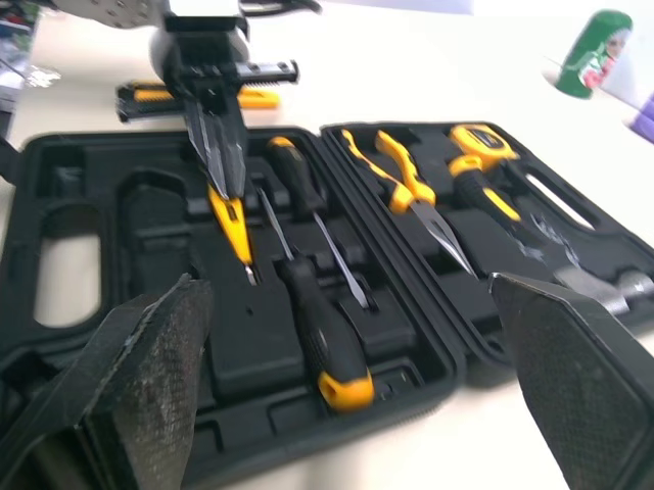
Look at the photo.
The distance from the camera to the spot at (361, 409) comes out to 16.6 cm.
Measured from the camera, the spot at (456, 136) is 35.7 cm away.
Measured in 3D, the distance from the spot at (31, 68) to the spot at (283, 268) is 35.1 cm.
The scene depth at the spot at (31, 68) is 38.1 cm.
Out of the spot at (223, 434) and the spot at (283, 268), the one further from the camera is the spot at (283, 268).
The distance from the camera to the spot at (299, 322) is 19.7 cm.
